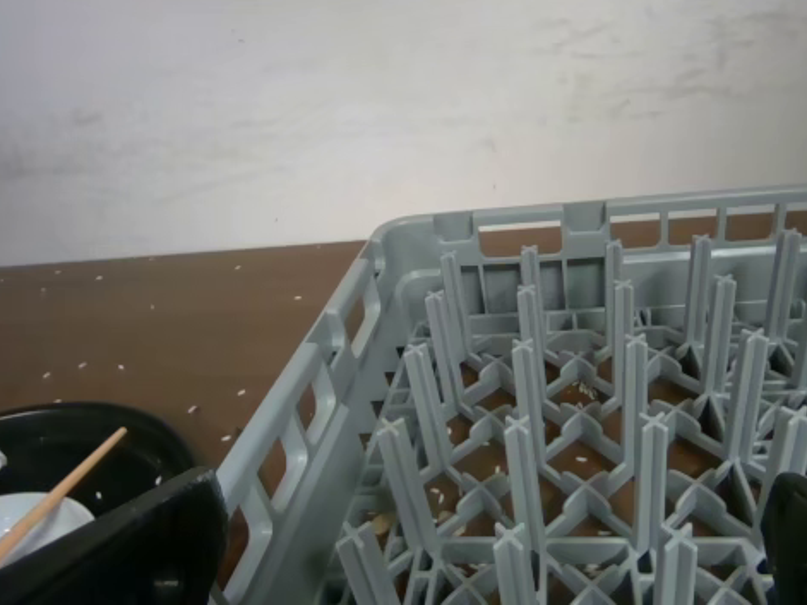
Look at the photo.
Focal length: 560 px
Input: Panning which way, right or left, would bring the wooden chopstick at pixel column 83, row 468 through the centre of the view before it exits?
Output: Left.
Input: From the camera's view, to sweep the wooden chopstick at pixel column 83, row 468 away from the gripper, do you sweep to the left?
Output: Yes.
